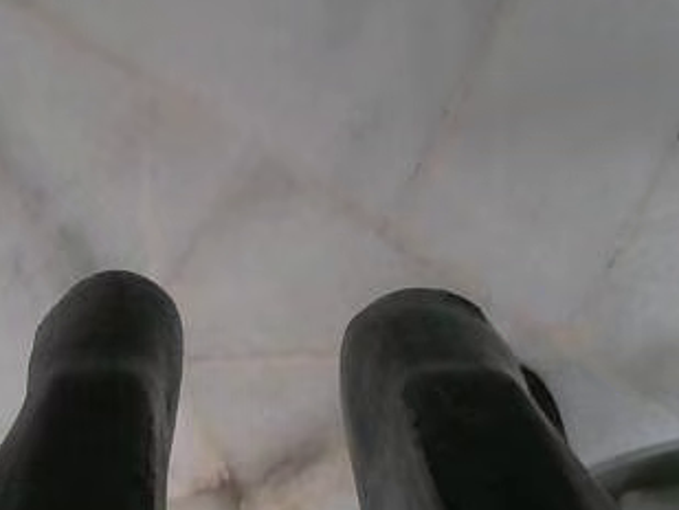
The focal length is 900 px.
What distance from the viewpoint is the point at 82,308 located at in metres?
0.090

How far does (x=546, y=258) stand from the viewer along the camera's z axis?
0.642 metres

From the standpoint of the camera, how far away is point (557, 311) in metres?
0.641

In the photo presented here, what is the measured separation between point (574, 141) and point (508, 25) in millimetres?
93

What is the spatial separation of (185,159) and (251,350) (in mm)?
147

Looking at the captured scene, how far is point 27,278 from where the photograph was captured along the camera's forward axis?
25.18 inches

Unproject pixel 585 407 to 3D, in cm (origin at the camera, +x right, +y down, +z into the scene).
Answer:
(16.4, 10.5, 63.9)

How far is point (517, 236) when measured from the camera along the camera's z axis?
64.2 cm

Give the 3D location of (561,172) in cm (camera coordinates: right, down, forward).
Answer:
(14.8, -5.6, 64.4)

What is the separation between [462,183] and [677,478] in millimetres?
334

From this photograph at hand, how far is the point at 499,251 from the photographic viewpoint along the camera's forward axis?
64.2cm

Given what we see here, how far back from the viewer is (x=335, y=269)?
2.101 ft

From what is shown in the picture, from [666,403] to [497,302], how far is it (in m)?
0.131

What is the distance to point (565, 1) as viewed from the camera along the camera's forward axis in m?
0.649

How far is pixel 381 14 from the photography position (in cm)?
64.6

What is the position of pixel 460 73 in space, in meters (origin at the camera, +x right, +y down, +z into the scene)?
(0.080, -0.126, 0.645)

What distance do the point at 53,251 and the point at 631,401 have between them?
0.421 m

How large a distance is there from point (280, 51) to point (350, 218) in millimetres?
130
